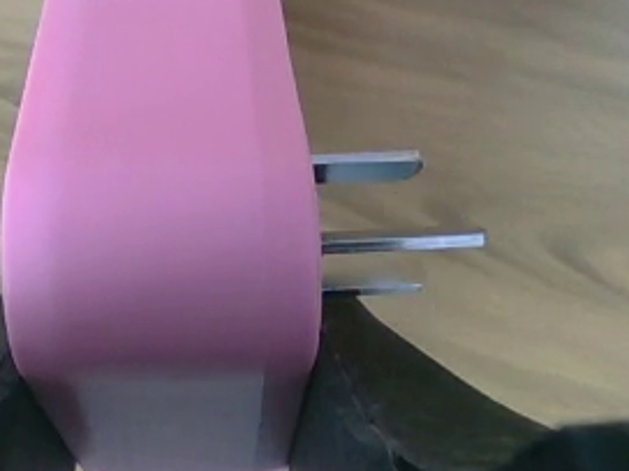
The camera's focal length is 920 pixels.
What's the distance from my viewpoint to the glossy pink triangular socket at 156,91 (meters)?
0.101 m.
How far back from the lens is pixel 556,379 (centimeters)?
25.3 cm.
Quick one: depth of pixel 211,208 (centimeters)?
9.1 cm.
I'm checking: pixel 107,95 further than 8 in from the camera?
No.
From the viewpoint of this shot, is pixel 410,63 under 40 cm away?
Yes.
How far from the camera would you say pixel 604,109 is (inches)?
8.0 in.
